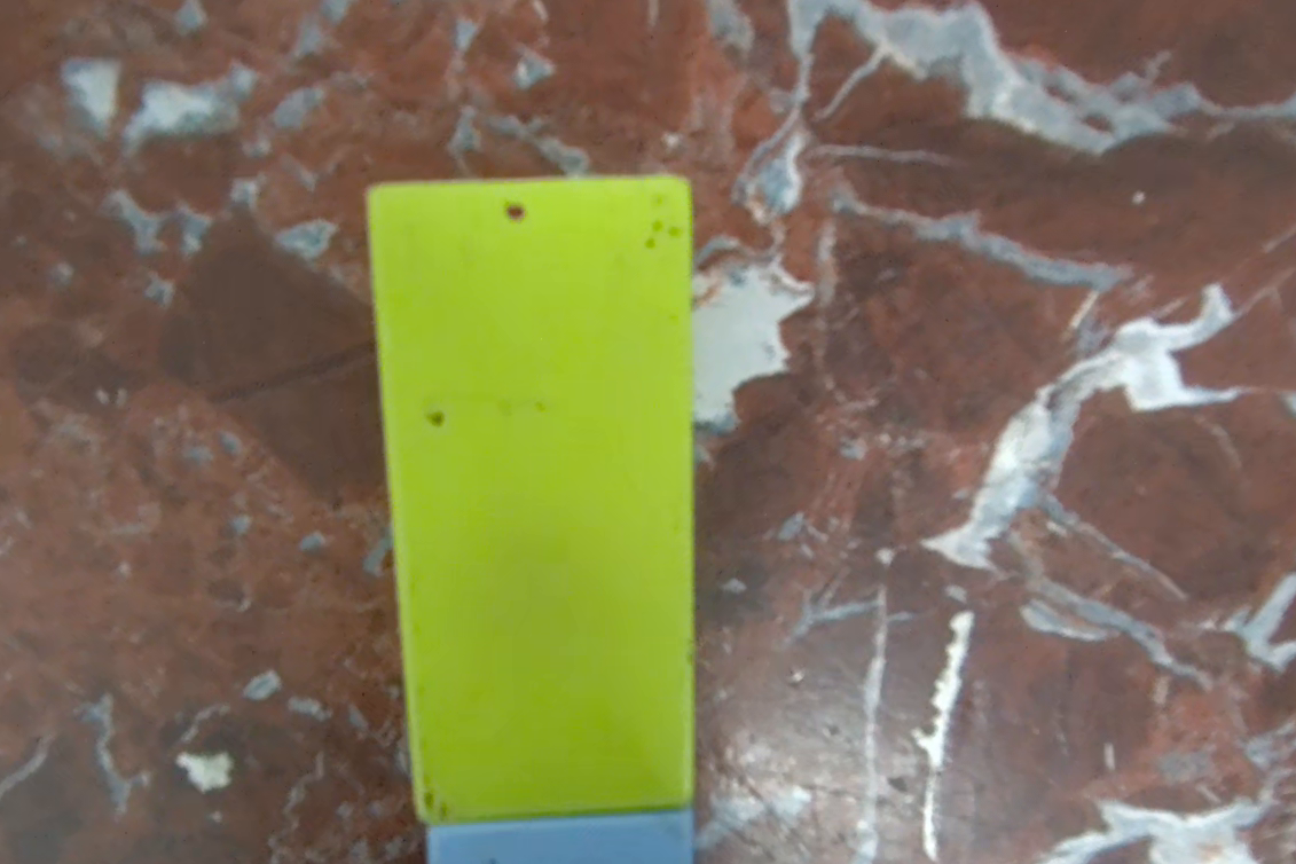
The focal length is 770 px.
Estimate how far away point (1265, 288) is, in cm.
9.0
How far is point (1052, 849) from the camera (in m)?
0.10
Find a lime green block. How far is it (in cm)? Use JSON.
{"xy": [526, 277], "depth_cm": 7.1}
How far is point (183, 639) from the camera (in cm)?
9.2
